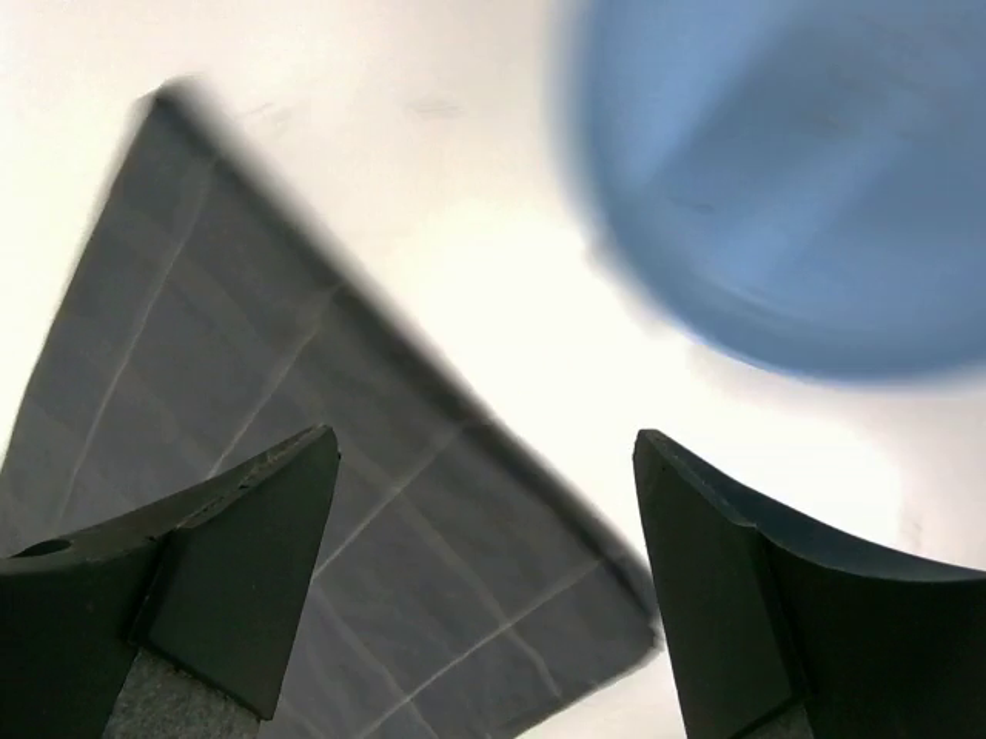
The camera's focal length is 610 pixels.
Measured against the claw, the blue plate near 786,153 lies right.
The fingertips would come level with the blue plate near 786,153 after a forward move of 11.4cm.
